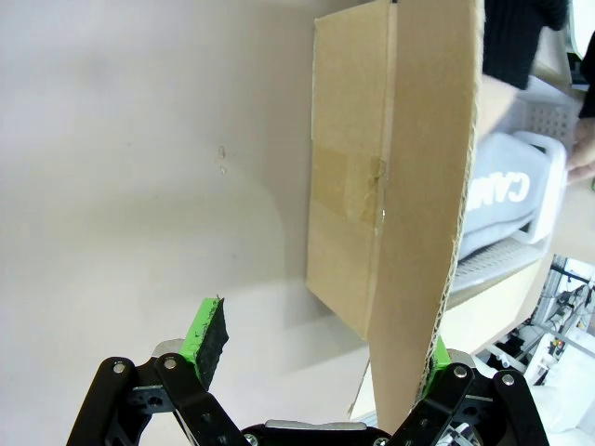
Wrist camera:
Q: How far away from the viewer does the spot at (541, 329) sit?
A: 140.2 centimeters
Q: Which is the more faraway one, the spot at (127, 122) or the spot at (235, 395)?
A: the spot at (235, 395)
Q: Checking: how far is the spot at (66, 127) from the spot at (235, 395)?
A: 32.4 centimeters
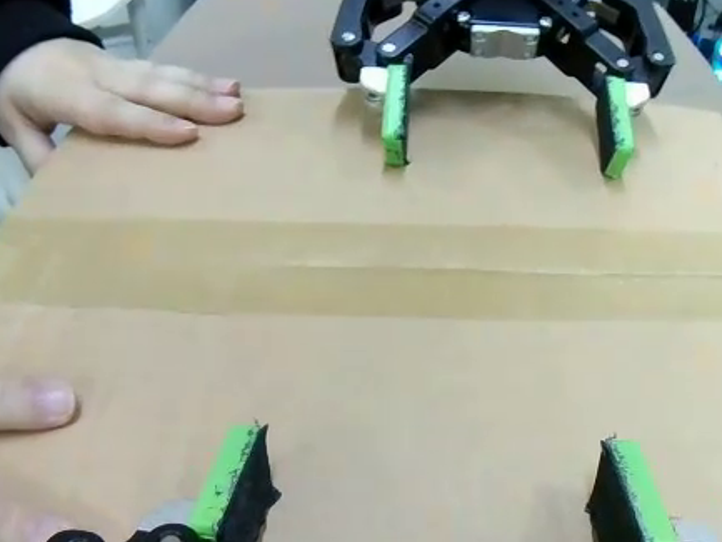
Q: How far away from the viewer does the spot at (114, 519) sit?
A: 13.9 centimeters
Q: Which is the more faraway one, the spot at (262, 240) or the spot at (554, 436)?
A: the spot at (262, 240)
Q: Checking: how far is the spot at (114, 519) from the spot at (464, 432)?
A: 9.5 centimeters
